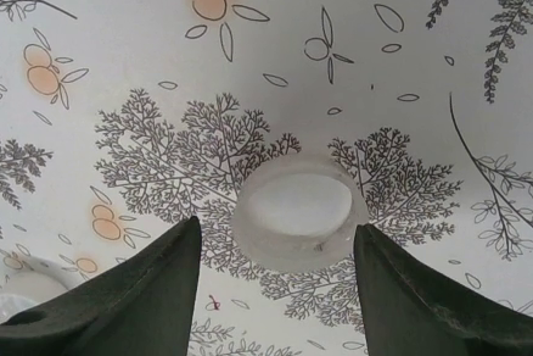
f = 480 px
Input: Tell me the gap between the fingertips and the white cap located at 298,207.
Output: 1.4 centimetres
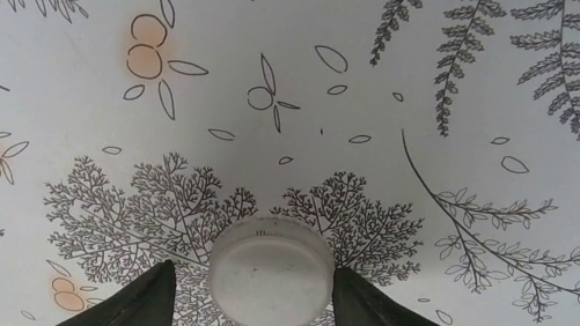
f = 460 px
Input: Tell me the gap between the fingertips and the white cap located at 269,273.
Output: 1.2 centimetres
